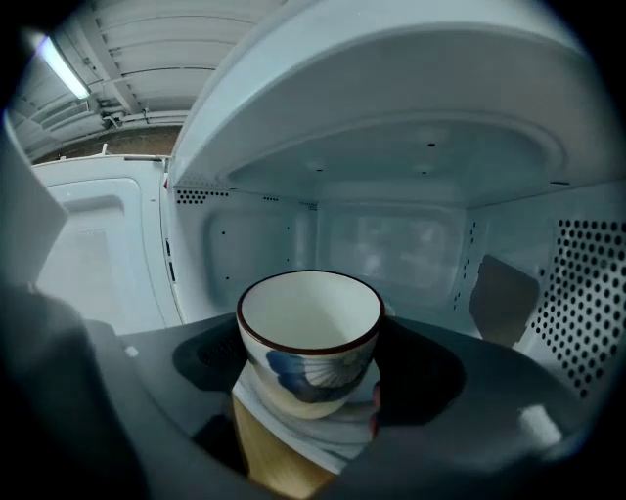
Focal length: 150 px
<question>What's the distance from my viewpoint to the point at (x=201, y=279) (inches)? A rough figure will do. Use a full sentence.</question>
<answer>The z-distance from the camera to the point at (x=201, y=279) is 5 inches.</answer>
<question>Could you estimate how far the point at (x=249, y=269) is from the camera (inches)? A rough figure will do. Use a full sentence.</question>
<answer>The z-distance from the camera to the point at (x=249, y=269) is 8 inches.</answer>
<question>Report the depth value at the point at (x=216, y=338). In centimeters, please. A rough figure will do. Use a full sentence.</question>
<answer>The range from the camera to the point at (x=216, y=338) is 7 centimeters.</answer>
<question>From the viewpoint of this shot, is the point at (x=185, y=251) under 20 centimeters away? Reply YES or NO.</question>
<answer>YES</answer>
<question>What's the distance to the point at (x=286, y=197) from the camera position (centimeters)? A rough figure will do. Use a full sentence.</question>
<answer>In this image, the depth of the point at (x=286, y=197) is roughly 25 centimeters.</answer>
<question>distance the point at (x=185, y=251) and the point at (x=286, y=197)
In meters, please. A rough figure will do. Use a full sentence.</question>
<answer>The direct distance between the point at (x=185, y=251) and the point at (x=286, y=197) works out to 0.17 meters.</answer>
